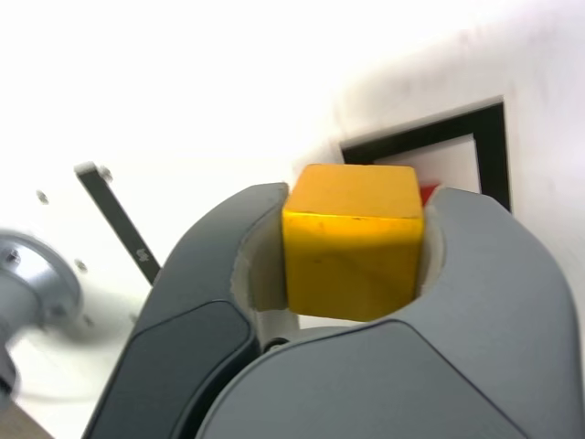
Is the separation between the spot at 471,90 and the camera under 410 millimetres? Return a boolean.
true

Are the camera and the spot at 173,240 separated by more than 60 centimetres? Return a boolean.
false

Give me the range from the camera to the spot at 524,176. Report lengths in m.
0.22 metres

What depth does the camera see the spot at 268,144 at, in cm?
23 centimetres

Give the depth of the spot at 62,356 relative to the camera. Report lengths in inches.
15 inches

